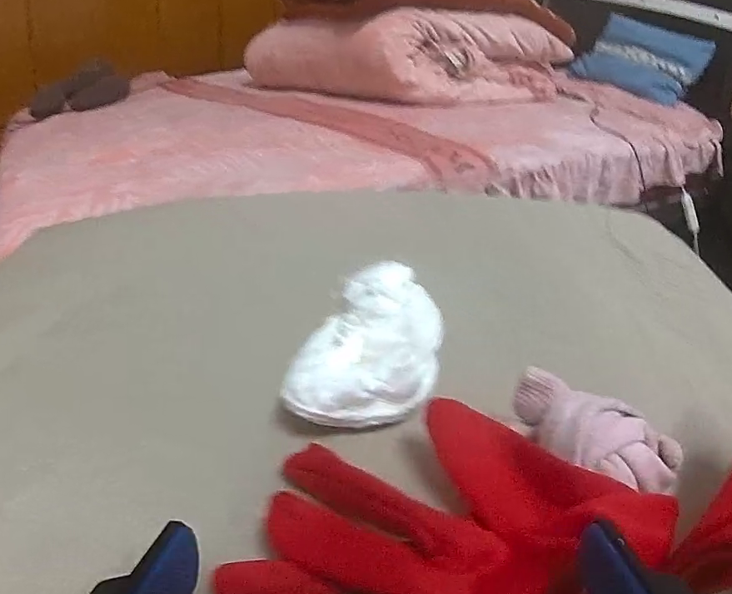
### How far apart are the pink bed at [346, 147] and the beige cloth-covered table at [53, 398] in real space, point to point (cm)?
around 63.9cm

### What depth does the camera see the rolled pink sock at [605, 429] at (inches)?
around 5.6in

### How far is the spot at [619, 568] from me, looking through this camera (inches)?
around 3.1in

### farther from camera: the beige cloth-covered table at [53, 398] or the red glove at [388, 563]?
the beige cloth-covered table

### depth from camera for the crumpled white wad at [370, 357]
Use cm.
around 18.9cm

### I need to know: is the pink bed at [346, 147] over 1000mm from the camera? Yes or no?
no

